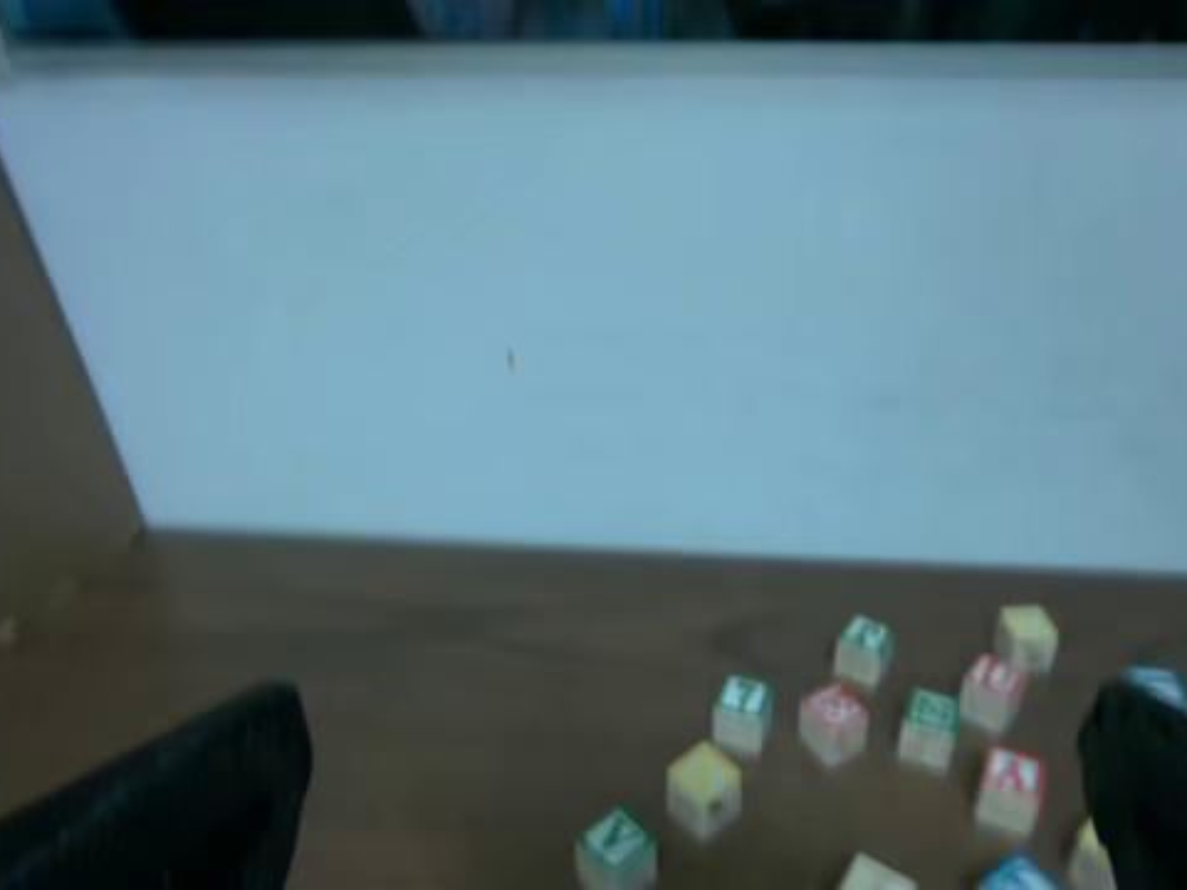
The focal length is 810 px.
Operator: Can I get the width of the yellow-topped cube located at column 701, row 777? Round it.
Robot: around 5 cm
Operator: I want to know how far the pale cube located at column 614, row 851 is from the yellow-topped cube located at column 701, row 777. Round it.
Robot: around 6 cm
